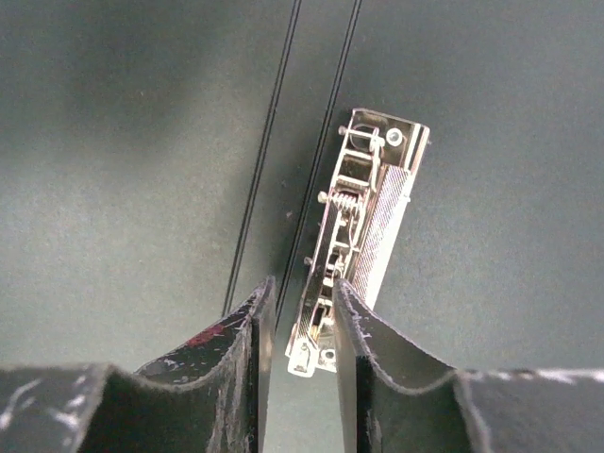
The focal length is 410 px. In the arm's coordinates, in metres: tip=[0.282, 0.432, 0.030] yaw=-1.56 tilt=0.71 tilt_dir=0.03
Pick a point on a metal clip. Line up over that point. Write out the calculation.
Metal clip: at (367, 197)
Going straight down, the gripper lands at: (303, 281)
Offset right in the picture ≈ 0.022 m
Offset up in the picture ≈ 0.032 m
Picture right, in the arm's axes = (cos(yaw), sin(yaw)) = (cos(-1.56), sin(-1.56)) = (0.011, -1.000)
Picture up, in the arm's axes = (-sin(yaw), cos(yaw)) = (1.000, 0.011)
Move = offset right * picture right + offset up * picture up = 0.022 * (0.011, -1.000) + 0.032 * (1.000, 0.011) = (0.032, -0.022) m
Goal = tip + move = (0.282, 0.432) + (0.032, -0.022) = (0.314, 0.410) m
Length of the move = sqrt(0.032^2 + (-0.022)^2) = 0.039 m
Already lined up (within 0.02 m)? 0.039 >= 0.02, so no
